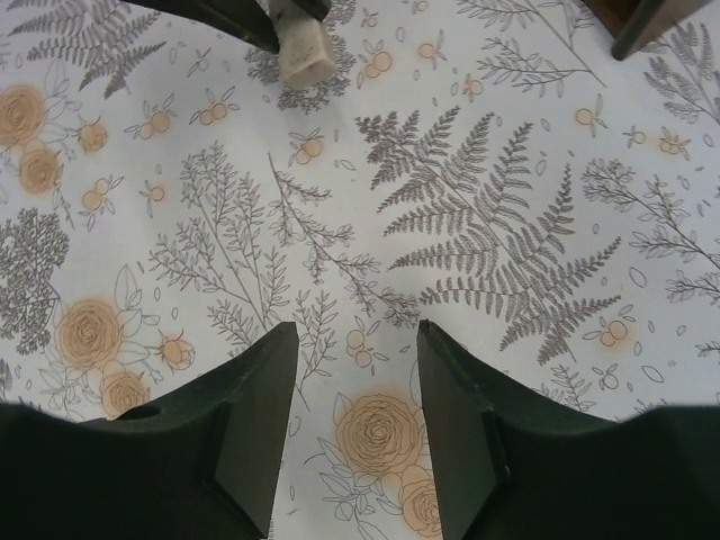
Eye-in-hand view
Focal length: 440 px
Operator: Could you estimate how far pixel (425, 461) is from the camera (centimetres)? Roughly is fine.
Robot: Pixel (425, 461) lies at roughly 21 cm from the camera.
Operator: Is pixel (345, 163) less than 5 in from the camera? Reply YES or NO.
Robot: NO
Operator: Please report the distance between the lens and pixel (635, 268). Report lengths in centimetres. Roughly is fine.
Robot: Pixel (635, 268) lies at roughly 21 cm from the camera.
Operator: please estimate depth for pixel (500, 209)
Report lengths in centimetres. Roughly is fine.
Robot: The depth of pixel (500, 209) is 22 cm.
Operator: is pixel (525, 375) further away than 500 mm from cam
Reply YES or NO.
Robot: NO
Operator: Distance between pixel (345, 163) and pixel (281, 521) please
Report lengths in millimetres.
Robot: As the crow flies, pixel (345, 163) to pixel (281, 521) is 187 mm.
